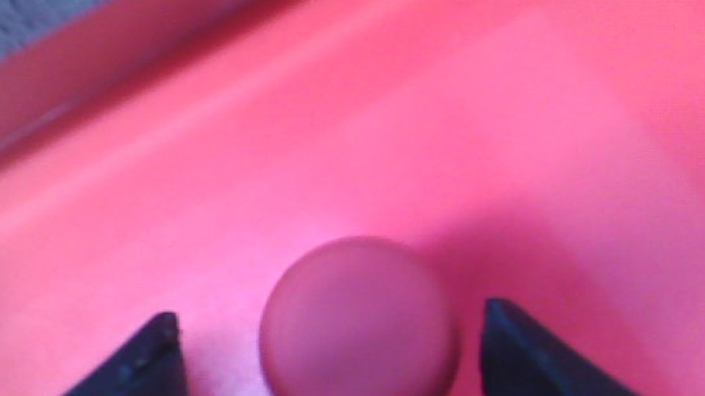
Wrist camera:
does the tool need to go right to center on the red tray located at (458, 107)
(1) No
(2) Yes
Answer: (2)
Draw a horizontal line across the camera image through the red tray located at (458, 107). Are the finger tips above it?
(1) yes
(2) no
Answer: (2)
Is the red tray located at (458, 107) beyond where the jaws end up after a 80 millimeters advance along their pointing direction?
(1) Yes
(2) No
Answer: (1)
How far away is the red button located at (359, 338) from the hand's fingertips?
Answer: 0.6 centimeters
